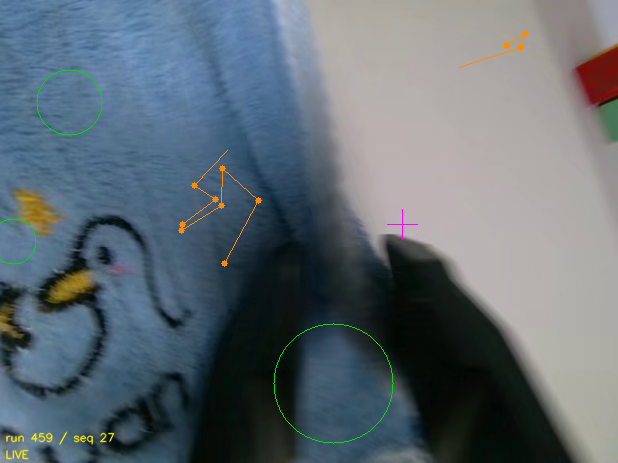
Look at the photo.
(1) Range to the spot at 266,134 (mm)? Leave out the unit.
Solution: 96
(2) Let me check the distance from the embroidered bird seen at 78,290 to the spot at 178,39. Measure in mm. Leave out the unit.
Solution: 60
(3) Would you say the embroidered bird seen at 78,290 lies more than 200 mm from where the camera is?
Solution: no
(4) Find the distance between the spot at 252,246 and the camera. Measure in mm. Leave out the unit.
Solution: 90
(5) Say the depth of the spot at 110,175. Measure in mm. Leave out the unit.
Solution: 76
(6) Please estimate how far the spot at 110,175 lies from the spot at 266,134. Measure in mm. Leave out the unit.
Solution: 38
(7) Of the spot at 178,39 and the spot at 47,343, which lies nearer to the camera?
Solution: spot at 47,343
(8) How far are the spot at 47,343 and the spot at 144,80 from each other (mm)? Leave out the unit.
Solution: 56
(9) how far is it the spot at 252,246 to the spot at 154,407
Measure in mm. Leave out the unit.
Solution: 39
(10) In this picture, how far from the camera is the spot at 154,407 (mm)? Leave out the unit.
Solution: 72
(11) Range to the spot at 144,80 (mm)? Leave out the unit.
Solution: 83
